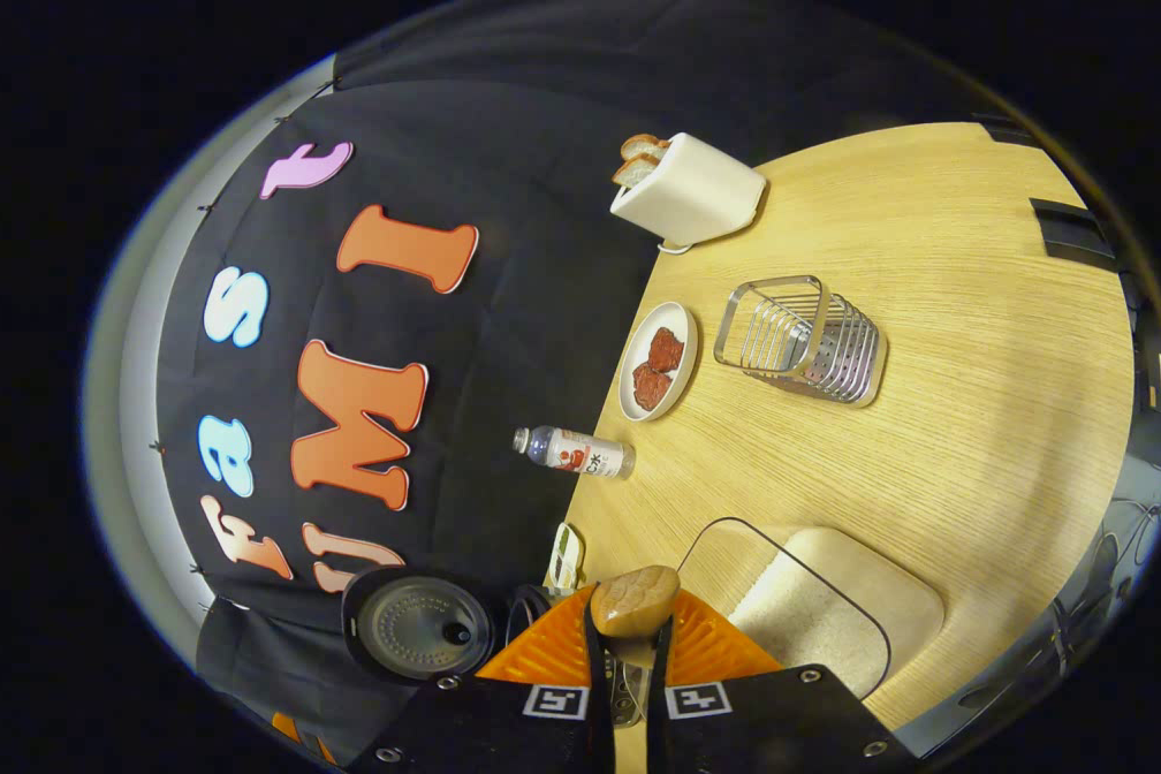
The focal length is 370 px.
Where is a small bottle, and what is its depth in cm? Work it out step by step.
Pixel: (574, 449)
Endpoints: (515, 438), (631, 466)
Apparent size = √((631 − 515)² + (466 − 438)²) = 119 px
Real size ≈ 18.0 cm
Distance = focal length × real size / apparent size = 370 × 18.0 / 119 = 56.0 cm
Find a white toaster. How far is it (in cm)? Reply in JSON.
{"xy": [683, 190], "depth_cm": 33.7}
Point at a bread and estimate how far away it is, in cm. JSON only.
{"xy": [634, 601], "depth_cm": 10.5}
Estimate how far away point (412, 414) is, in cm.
64.7
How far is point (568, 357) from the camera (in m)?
0.721
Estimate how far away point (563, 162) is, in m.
0.562
